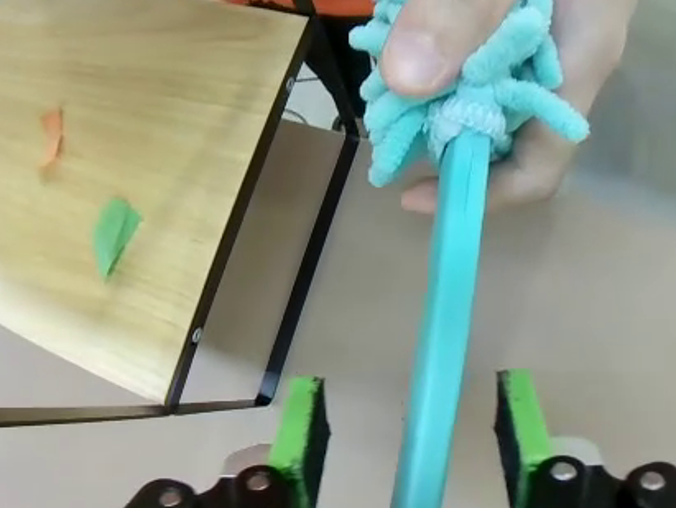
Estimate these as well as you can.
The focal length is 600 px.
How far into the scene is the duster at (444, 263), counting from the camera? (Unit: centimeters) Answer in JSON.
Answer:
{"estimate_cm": 14.7}
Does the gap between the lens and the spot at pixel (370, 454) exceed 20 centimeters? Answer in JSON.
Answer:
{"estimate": true}
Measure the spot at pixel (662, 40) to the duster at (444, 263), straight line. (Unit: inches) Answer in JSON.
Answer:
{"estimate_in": 57.5}
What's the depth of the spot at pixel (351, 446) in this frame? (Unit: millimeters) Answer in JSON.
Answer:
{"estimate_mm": 396}
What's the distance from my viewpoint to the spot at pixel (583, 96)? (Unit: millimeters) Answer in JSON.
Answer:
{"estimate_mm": 162}
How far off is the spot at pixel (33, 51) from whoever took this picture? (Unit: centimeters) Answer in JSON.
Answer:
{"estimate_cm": 31.1}
